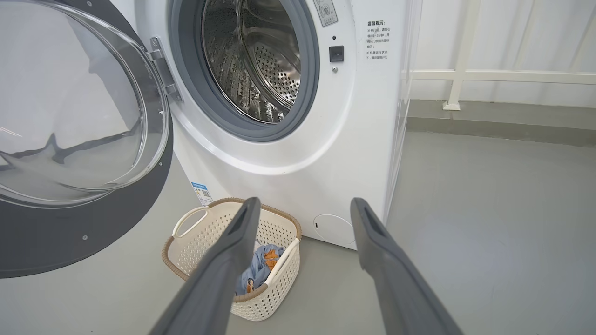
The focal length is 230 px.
Find the distance between point (518, 284) and point (317, 312).
[A] 41.6 cm
[B] 90.2 cm
Answer: A
What depth would a depth sensor at the camera report for point (308, 68)?
[A] 13.3 cm
[B] 22.1 cm
[C] 36.8 cm
[D] 8.0 cm
Answer: C
I'd like the distance from the camera to point (180, 50).
[A] 25.4 cm
[B] 14.0 cm
[C] 83.7 cm
[D] 46.1 cm
Answer: D
Given point (463, 121) and point (518, 284), return the one closer to the camera.
[A] point (463, 121)
[B] point (518, 284)
Answer: B
the depth at point (317, 312)?
[A] 27.6 cm
[B] 16.4 cm
[C] 46.6 cm
Answer: C
